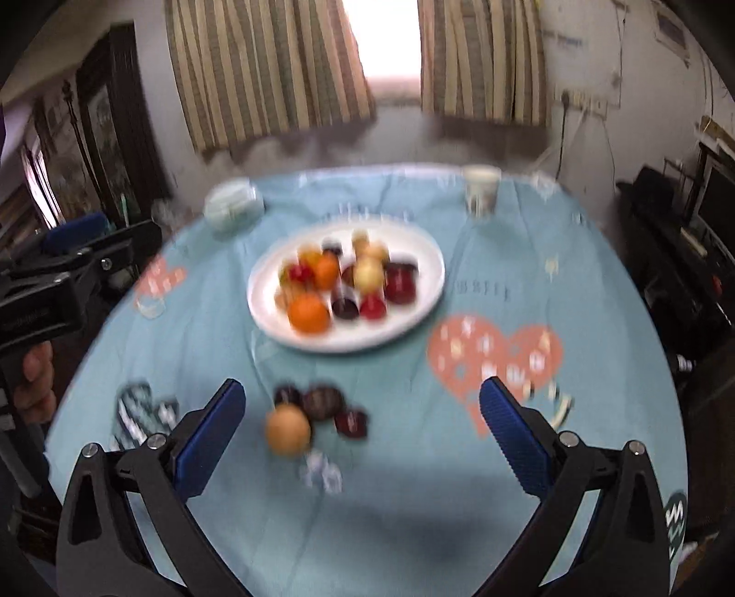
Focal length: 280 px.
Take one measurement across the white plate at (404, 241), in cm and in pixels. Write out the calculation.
Actual size ≈ 24.6 cm
Edges: (250, 310), (443, 261)
Size in the image = √((443 − 250)² + (310 − 261)²) = 199 px
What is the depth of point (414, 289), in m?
0.316
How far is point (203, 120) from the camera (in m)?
0.963
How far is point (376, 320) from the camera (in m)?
0.309
